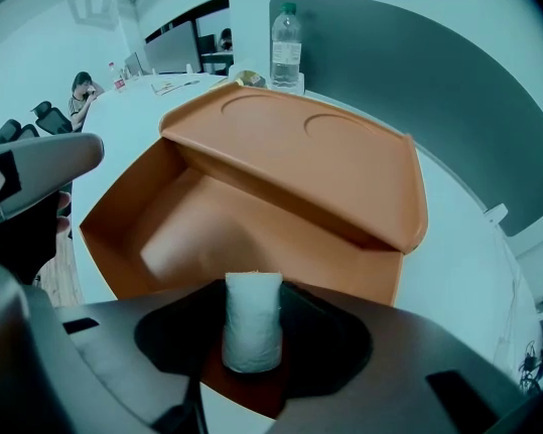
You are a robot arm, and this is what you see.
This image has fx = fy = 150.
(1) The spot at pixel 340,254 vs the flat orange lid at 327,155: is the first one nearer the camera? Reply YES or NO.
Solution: NO
